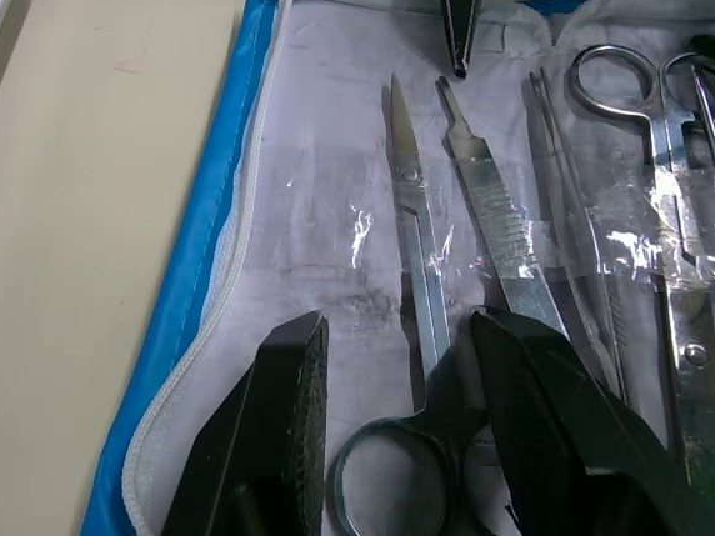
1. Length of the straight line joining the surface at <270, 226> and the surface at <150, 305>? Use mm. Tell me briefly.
Approximately 32 millimeters.
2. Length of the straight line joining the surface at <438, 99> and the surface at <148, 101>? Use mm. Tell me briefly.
Approximately 83 millimeters.
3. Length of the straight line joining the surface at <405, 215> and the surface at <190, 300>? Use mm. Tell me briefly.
Approximately 52 millimeters.
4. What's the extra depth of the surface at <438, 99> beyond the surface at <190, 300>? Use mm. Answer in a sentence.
The gap is 25 millimeters.
